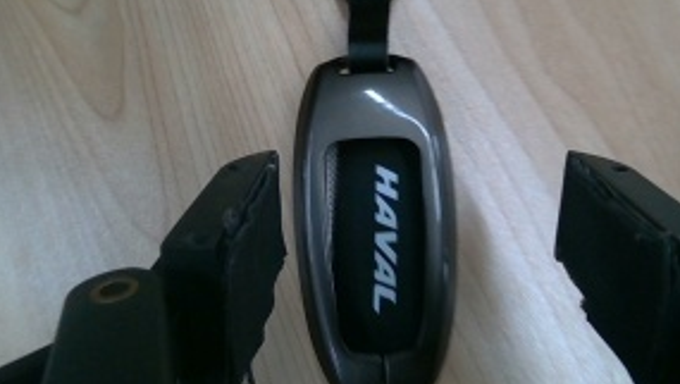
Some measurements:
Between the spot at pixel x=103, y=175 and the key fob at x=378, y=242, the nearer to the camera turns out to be the key fob at x=378, y=242.
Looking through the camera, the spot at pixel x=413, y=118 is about 129 millimeters away.
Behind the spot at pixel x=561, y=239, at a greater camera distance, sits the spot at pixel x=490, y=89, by 46 millimeters.
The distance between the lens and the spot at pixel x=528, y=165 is 145 millimeters.
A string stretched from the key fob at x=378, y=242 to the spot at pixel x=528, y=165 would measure 51 millimeters.
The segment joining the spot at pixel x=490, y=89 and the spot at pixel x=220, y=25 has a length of 83 millimeters.
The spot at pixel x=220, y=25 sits 157 millimeters from the camera.
